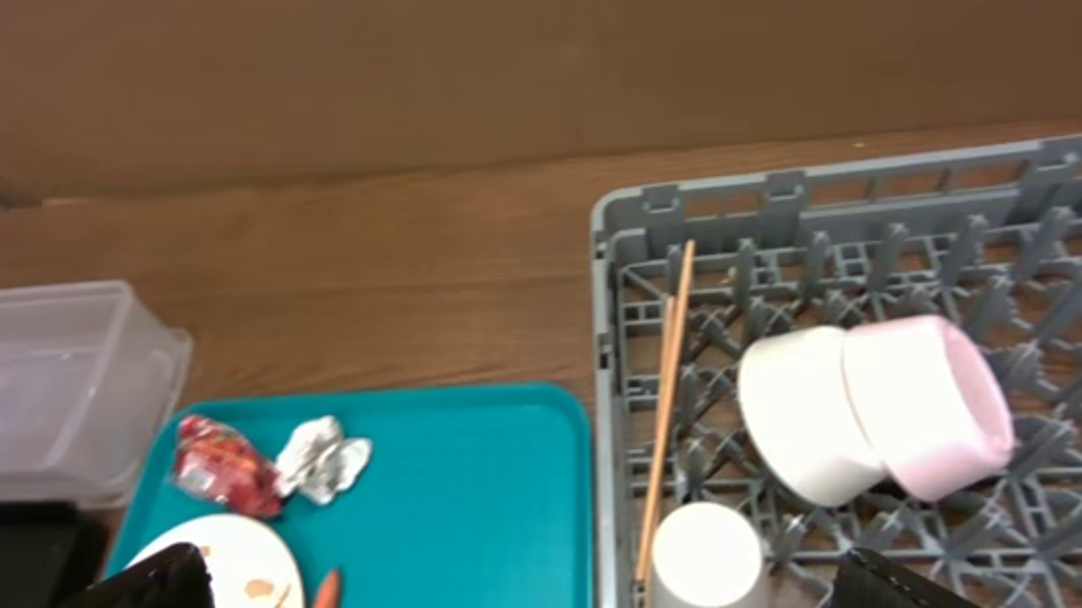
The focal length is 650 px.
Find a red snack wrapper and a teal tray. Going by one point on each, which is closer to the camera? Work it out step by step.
Red snack wrapper: pixel (223, 472), depth ≈ 56.8 cm
Teal tray: pixel (454, 536), depth ≈ 51.0 cm
Compare the depths: 51.0 < 56.8
Closer: teal tray
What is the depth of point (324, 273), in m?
0.70
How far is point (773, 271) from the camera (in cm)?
55.4
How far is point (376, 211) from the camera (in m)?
0.73
